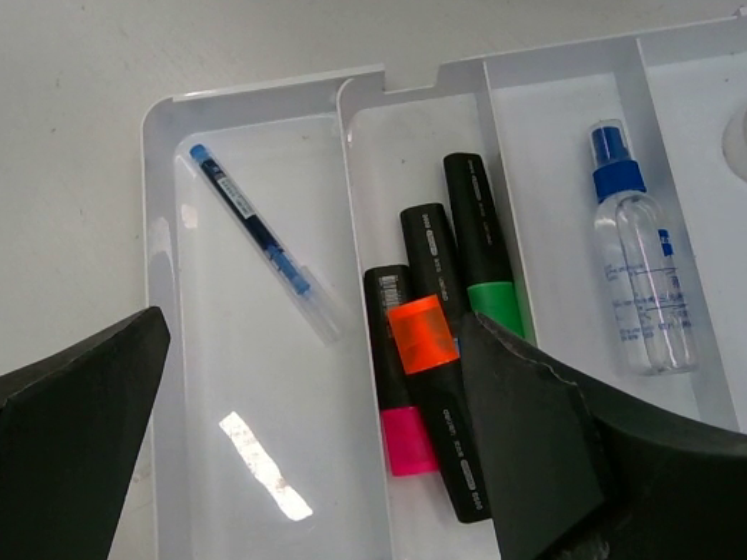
Q: Estimate the camera's range to the small blue-capped bottle at (631, 232).
A: 27.4 centimetres B: 41.0 centimetres
A: A
Q: Along whichever side is longest, how long is the small blue-capped bottle at (631, 232)?
A: 6.7 centimetres B: 3.4 centimetres C: 25.0 centimetres D: 12.9 centimetres
A: D
